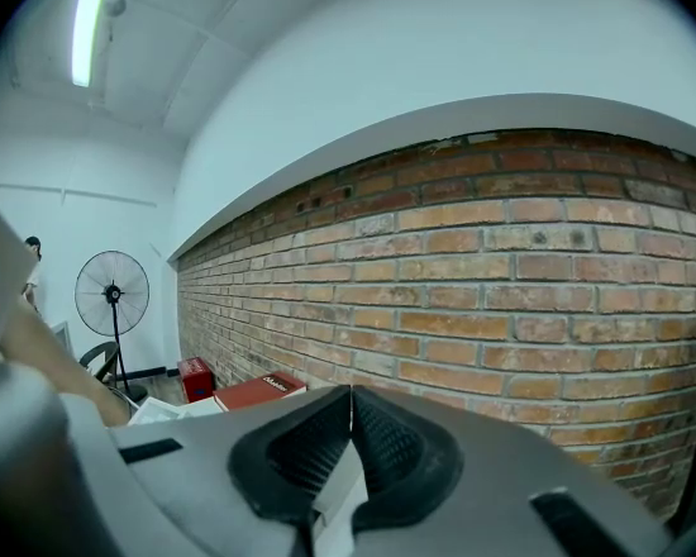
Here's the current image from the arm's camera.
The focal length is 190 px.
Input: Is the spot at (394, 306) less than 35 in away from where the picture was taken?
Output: yes
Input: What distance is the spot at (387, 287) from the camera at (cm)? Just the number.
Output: 43.9
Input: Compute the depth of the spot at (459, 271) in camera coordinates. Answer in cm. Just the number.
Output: 35.1
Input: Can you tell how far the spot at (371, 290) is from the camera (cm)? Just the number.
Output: 46.2
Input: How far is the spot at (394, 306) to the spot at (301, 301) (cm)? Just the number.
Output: 30.4
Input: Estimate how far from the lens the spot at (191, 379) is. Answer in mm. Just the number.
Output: 943
